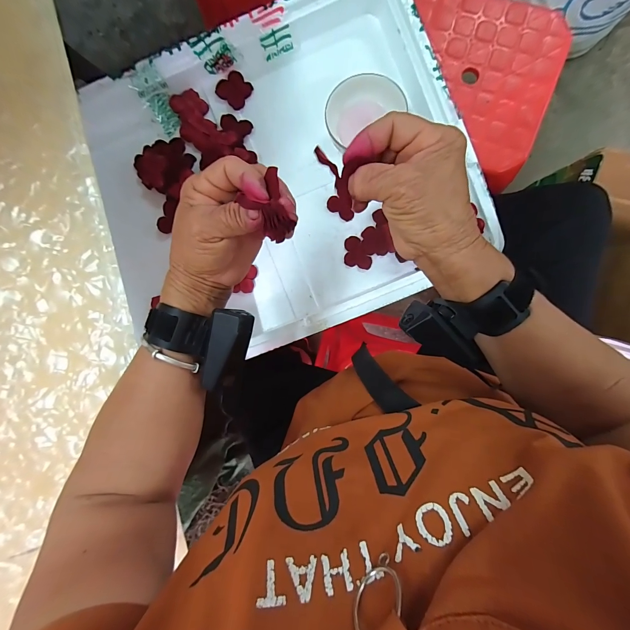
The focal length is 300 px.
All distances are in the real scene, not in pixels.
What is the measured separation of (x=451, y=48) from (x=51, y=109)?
570 millimetres

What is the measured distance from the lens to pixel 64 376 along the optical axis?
0.973 feet

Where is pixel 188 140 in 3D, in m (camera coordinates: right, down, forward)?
(-0.203, -0.278, 0.479)

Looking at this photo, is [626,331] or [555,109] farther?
[555,109]

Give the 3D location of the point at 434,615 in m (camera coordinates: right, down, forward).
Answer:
(0.043, 0.108, 0.108)

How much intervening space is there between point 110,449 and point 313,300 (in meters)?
0.322

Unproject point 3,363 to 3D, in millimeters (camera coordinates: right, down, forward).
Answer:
(-311, 49, 300)

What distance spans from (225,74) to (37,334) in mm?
454

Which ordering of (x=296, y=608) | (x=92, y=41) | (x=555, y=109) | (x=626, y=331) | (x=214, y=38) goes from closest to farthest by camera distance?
(x=296, y=608), (x=214, y=38), (x=626, y=331), (x=555, y=109), (x=92, y=41)

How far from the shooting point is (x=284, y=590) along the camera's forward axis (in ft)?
0.465

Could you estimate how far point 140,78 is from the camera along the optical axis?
439 millimetres

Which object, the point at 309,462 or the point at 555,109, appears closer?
the point at 309,462

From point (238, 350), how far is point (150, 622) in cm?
16.4

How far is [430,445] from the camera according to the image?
18.5 cm

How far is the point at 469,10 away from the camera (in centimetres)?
48.6

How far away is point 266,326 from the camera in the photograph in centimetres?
49.3

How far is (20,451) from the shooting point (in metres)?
0.298

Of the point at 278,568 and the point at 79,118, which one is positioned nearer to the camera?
the point at 278,568

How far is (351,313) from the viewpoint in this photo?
0.436 metres

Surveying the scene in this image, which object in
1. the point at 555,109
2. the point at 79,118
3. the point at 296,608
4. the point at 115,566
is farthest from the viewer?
the point at 555,109

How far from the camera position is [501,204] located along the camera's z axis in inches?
16.33

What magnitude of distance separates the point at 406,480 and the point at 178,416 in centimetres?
18.6

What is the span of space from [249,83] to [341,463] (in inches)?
21.78
